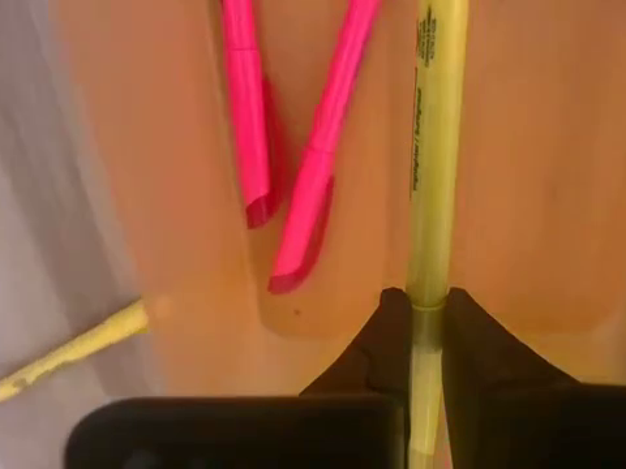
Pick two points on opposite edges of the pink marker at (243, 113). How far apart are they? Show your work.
True span ≈ 1.2 cm
Edges: (230, 115), (264, 110)
Apparent span = sqrt((264 - 230)^2 + (115 - 110)^2) = 34 px
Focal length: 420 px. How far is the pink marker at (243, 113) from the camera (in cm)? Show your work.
Depth = focal length * true span / apparent span = 420 * 1.2 / 34 = 14.8 cm
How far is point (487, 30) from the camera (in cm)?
14.7
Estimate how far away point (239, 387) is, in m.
0.214
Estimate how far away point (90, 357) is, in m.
0.201
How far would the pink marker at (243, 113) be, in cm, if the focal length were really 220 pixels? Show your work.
Depth = focal length * true span / apparent span = 220 * 1.2 / 34 = 7.8 cm
